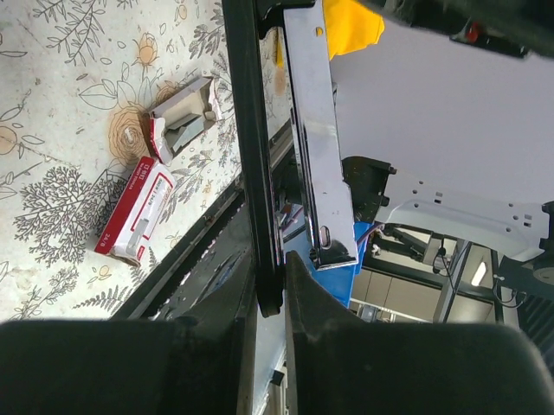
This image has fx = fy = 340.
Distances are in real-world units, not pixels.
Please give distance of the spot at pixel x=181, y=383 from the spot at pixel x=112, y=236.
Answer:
~196 mm
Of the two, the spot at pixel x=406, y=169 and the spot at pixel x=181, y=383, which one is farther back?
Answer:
The spot at pixel x=406, y=169 is more distant.
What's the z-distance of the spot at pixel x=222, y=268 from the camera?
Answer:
Roughly 391 mm from the viewpoint.
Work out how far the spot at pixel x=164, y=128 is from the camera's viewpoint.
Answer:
It's about 243 mm away.
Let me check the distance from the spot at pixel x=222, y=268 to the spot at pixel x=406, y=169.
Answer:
Roughly 562 mm.
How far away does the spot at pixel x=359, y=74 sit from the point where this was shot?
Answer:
686 mm from the camera.
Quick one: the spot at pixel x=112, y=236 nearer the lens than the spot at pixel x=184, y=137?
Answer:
yep
